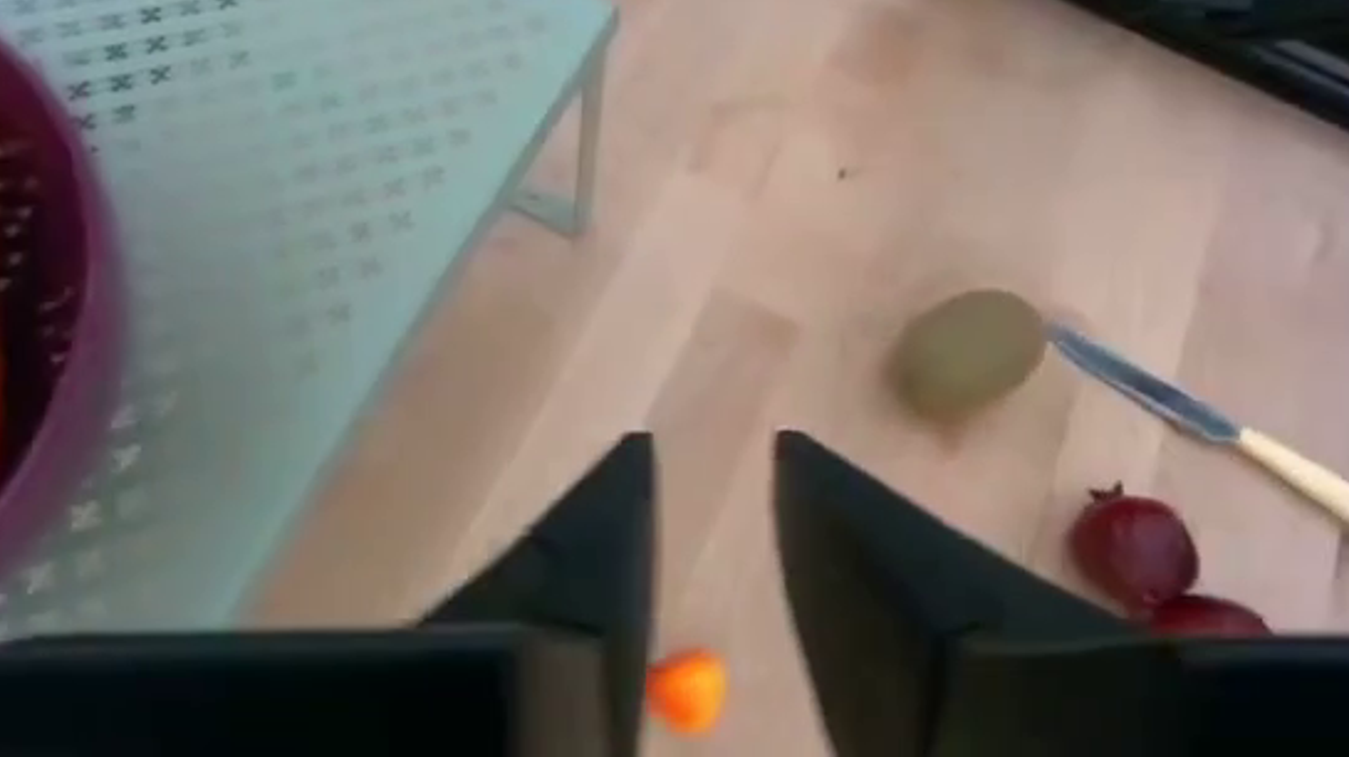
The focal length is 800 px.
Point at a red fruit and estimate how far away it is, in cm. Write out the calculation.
Position in the image: (1134, 555)
Opposite edges: (1095, 585), (1171, 510)
Size in pixels = √((1171 - 1095)² + (585 - 510)²) = 107 px
Actual size ≈ 4.6 cm
Distance from the camera = focal length · actual size / size in pixels = 800 · 4.6 / 107 = 34.4 cm
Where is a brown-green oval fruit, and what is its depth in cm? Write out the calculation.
Position in the image: (969, 350)
Opposite edges: (897, 387), (1039, 316)
Size in pixels = √((1039 - 897)² + (387 - 316)²) = 159 px
Actual size ≈ 7.1 cm
Distance from the camera = focal length · actual size / size in pixels = 800 · 7.1 / 159 = 35.7 cm
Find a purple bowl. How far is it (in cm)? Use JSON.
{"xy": [50, 241], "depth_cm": 17.1}
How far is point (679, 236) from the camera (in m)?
0.412
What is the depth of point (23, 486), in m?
0.129
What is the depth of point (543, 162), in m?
0.415
